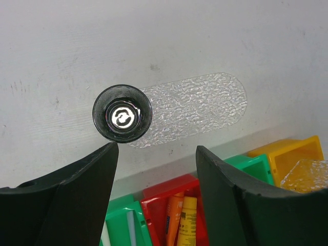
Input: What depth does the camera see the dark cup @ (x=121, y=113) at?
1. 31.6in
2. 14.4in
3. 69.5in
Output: 2.
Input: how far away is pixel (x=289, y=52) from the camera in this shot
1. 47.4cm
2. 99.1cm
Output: 1.
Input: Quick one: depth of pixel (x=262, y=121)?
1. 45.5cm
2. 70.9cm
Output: 1.
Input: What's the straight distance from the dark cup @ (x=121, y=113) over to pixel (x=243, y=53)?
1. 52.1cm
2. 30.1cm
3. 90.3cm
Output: 2.
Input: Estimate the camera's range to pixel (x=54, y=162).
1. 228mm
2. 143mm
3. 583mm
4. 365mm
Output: 4.
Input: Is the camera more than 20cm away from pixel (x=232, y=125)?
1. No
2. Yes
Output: 2.
